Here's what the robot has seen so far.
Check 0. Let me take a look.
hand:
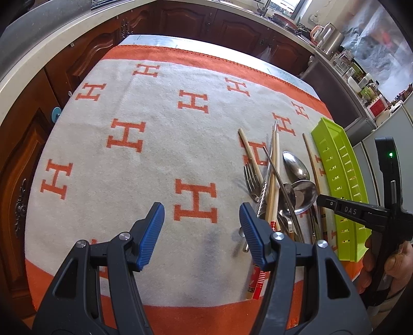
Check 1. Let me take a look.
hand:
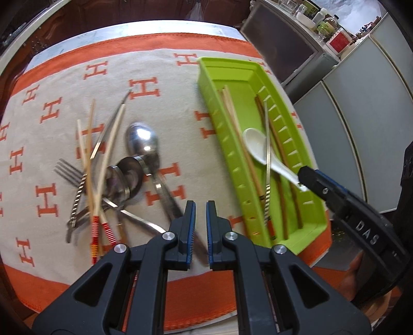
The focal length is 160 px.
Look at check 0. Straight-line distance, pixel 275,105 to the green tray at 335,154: 15.8 centimeters.
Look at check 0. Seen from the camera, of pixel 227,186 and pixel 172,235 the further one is pixel 227,186.
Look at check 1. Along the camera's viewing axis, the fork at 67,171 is 15.1 centimeters out.
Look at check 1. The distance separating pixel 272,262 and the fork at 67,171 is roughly 23.2 centimeters.
